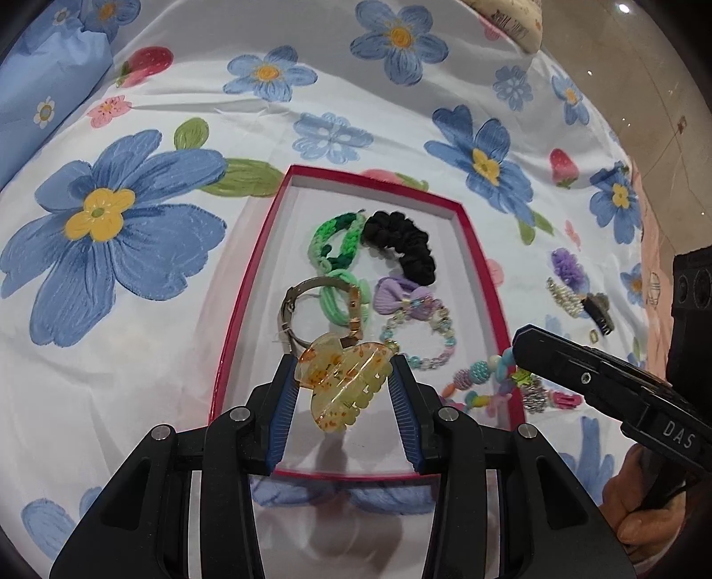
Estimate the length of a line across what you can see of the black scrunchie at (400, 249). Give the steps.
Actual span: about 8.2 cm
Edges: (370, 217), (435, 271)
Span in the image = sqrt((435 - 370)^2 + (271 - 217)^2) = 85 px
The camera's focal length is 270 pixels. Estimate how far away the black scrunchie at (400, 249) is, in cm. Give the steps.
Depth = focal length * actual span / span in the image = 270 * 8.2 / 85 = 26.0 cm
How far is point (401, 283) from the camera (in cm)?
23.6
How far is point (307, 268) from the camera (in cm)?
22.8
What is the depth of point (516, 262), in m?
0.32
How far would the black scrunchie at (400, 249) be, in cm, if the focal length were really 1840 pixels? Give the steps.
Depth = focal length * actual span / span in the image = 1840 * 8.2 / 85 = 177.5 cm
